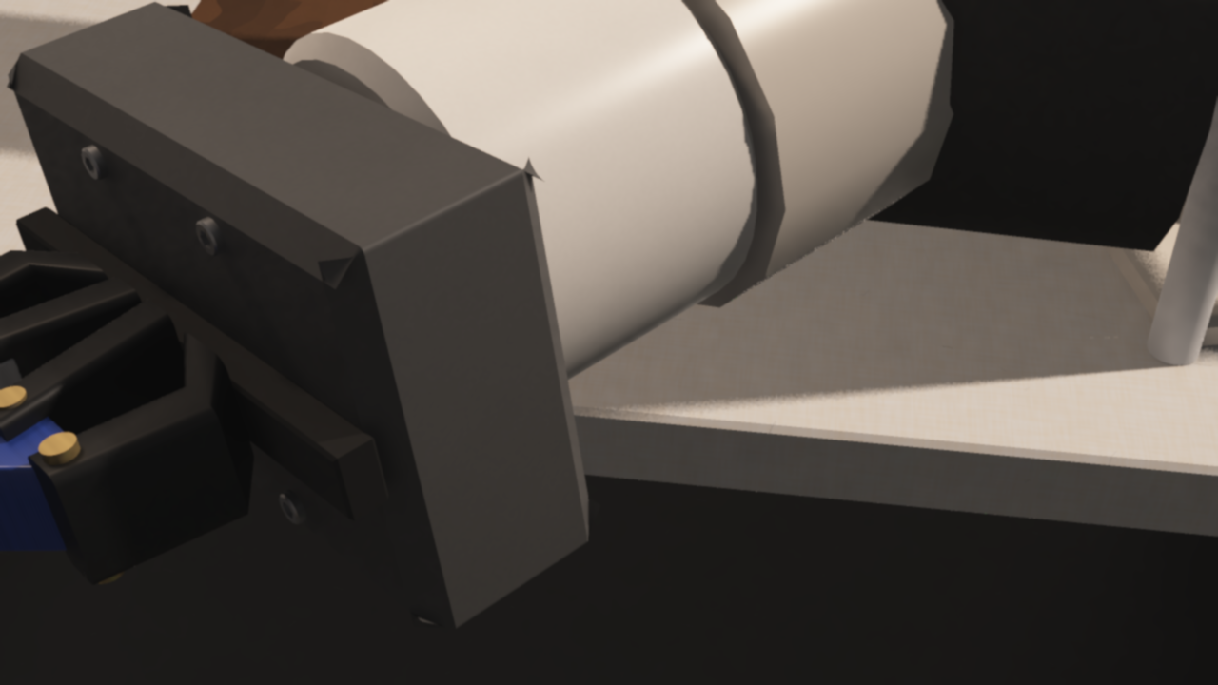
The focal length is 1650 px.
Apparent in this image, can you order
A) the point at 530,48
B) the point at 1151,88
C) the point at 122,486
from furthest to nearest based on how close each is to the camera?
the point at 1151,88, the point at 530,48, the point at 122,486

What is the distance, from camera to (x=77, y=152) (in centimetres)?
23.9

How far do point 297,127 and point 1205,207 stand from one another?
0.36 meters

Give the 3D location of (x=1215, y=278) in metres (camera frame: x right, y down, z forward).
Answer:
(0.192, -0.020, 0.520)

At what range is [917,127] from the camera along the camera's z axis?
268 millimetres

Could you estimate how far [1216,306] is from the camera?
21.78 inches

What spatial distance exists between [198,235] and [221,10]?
21.45 inches

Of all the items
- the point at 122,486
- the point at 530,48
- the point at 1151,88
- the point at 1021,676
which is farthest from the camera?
the point at 1021,676

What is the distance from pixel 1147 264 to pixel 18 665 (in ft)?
3.81

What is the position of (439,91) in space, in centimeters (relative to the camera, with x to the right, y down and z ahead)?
(-2.3, -3.4, 22.5)

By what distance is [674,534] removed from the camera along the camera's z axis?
5.159ft

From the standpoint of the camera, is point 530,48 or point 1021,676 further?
point 1021,676

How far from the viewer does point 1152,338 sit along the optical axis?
543mm

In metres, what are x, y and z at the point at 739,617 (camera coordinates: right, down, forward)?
(0.119, 0.250, 1.491)

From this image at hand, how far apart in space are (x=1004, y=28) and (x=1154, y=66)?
0.97 inches

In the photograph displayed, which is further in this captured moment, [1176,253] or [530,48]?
[1176,253]

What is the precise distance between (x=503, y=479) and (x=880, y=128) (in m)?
0.09

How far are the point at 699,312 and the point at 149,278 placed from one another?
1.104 feet

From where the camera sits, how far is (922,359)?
0.54m

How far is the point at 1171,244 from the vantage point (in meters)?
0.58

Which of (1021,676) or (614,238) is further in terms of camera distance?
(1021,676)

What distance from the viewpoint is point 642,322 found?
0.25 metres

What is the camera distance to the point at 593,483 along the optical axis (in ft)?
5.33
